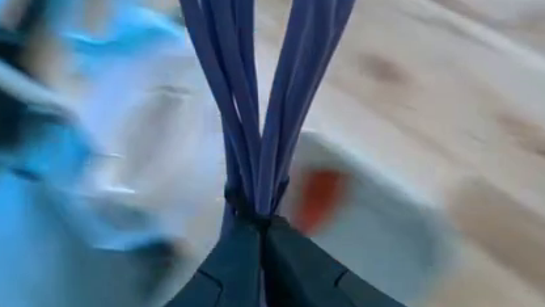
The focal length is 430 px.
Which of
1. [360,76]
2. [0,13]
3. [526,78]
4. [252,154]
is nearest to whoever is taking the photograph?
[252,154]

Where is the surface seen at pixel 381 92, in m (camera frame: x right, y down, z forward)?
(0.090, -0.051, 0.367)

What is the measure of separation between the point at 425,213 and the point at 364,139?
75 millimetres

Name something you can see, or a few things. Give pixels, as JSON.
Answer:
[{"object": "purple strands", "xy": [246, 40]}]

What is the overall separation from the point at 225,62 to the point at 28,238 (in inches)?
77.63

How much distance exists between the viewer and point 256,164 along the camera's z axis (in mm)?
109

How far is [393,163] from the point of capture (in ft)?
1.16

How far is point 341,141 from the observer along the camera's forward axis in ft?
1.23

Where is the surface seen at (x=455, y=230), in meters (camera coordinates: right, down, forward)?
(0.133, 0.057, 0.328)

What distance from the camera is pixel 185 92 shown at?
0.41 meters

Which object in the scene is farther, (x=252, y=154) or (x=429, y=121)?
(x=429, y=121)

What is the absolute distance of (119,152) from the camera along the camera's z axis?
1.436ft

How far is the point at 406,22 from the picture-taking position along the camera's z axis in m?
0.37

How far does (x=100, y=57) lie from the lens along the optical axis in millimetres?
513

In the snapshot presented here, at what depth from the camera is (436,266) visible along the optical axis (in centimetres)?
32.5

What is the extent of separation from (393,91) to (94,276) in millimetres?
1465
